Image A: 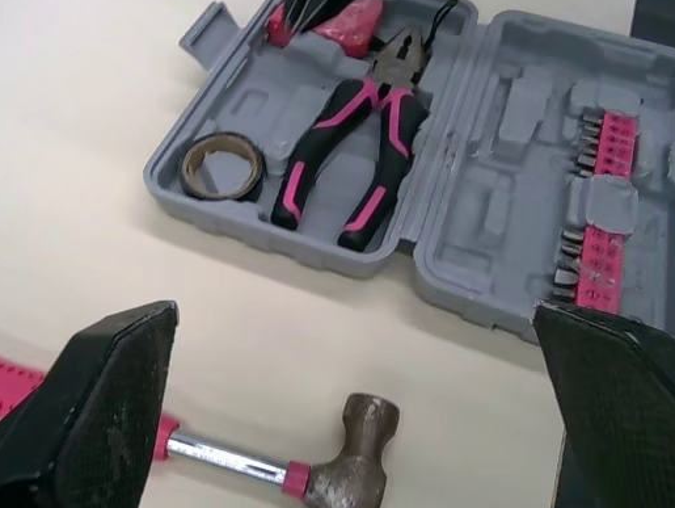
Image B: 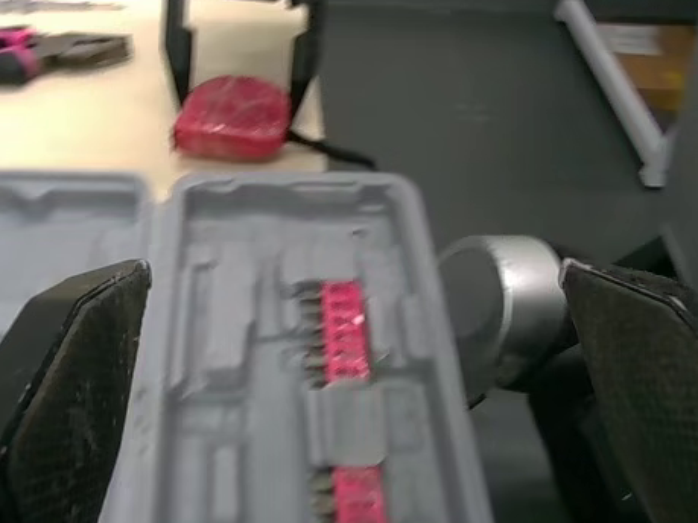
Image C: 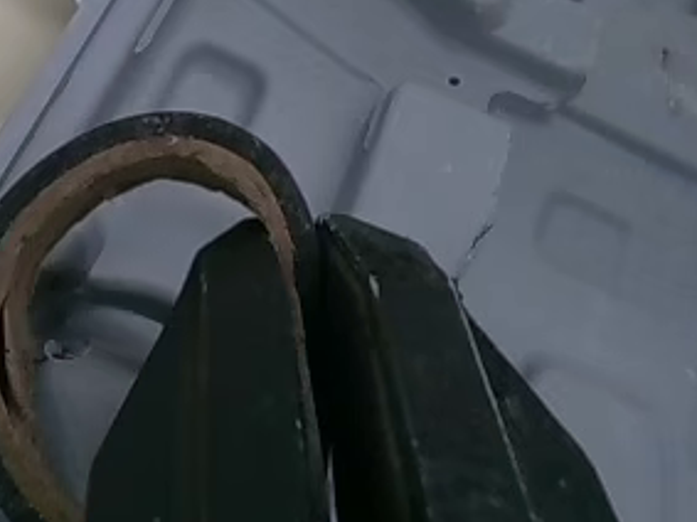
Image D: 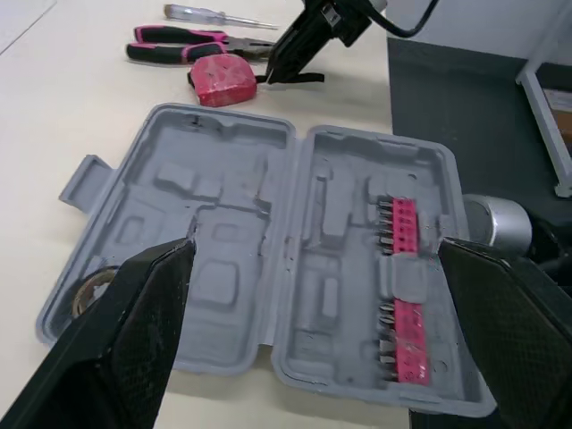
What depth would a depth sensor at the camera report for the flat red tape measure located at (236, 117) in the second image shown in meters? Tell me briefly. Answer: Close to 0.311 m.
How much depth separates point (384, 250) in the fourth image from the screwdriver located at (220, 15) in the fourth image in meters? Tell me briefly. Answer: Close to 0.174 m.
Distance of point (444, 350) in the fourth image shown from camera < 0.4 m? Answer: yes
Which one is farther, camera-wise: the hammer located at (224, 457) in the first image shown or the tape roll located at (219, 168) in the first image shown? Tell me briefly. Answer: the tape roll
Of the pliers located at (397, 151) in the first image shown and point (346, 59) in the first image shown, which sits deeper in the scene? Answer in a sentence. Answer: The farther one is point (346, 59) in the first image shown.
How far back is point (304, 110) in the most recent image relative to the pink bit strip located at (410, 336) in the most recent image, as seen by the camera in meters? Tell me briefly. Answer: 0.133 m more distance.
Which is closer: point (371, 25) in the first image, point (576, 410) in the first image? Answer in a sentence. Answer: Point (576, 410) in the first image is closer.
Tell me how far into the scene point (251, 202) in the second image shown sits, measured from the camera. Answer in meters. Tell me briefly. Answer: 0.290 m or so.
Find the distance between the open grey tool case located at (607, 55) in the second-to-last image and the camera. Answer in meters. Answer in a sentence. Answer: I'd estimate 0.170 m.
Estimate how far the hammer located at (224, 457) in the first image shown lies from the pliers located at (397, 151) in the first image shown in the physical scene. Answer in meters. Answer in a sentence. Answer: It comes to 0.156 m.
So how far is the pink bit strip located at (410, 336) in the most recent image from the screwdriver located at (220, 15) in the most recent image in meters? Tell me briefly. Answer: Best guess: 0.398 m.
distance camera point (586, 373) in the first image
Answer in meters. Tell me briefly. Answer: Depth: 0.084 m.
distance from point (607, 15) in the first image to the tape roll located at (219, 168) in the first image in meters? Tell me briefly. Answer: Roughly 0.284 m.
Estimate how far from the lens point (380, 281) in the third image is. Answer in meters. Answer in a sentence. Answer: I'd estimate 0.081 m.
